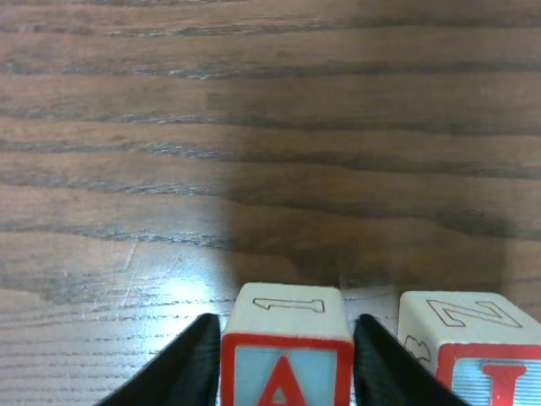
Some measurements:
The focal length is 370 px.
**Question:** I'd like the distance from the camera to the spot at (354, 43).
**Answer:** 10.0cm

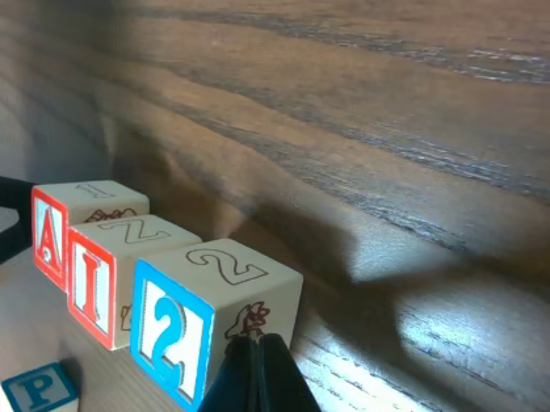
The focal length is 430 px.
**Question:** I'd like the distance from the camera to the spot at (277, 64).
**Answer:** 10.5cm

